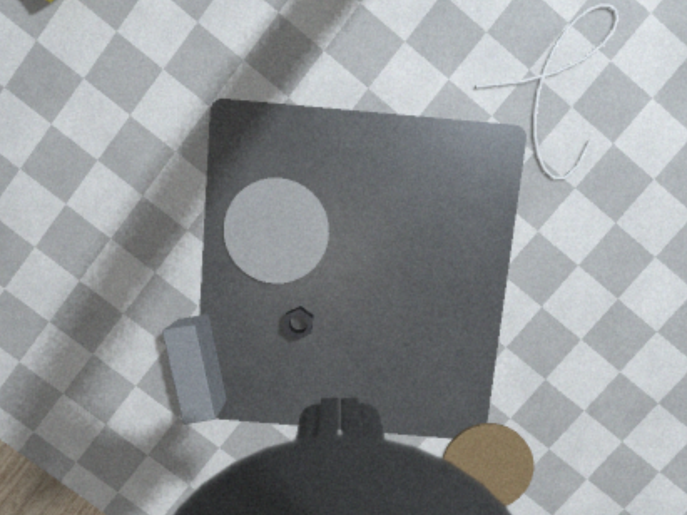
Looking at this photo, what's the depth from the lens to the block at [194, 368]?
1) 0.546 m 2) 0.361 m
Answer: 2)
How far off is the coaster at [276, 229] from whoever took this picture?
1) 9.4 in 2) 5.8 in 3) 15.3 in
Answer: 3)
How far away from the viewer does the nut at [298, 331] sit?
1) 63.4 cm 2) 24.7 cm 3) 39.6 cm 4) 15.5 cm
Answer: 3)
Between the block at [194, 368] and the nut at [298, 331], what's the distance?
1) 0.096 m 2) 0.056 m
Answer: 1)
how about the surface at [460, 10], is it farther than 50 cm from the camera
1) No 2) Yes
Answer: 1)
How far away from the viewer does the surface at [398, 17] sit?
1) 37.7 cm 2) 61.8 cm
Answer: 1)
